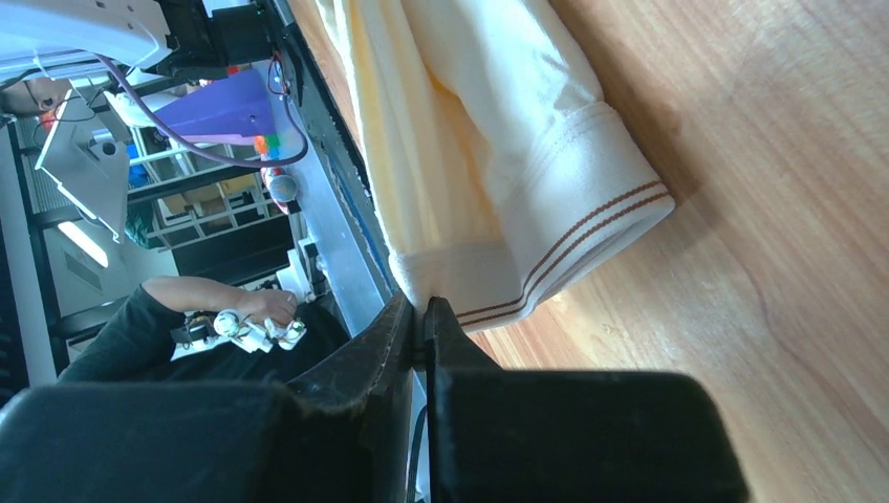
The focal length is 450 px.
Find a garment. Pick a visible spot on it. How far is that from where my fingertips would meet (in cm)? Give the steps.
Where the fingertips would meet: at (421, 303), depth ≈ 14.9 cm
Garment: at (517, 188), depth ≈ 14.2 cm
Forward = object depth - fingertip depth = 14.2 - 14.9 = -0.7 cm
Right of the fingertips ≈ 3.0 cm
Down from the fingertips ≈ -3.7 cm
Total distance = √(forward² + right² + down²) = √((-0.7)² + 3.0² + (-3.7)²) = 4.8 cm
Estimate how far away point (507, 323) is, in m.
0.148
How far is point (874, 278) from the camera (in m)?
0.089
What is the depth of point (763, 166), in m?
0.101
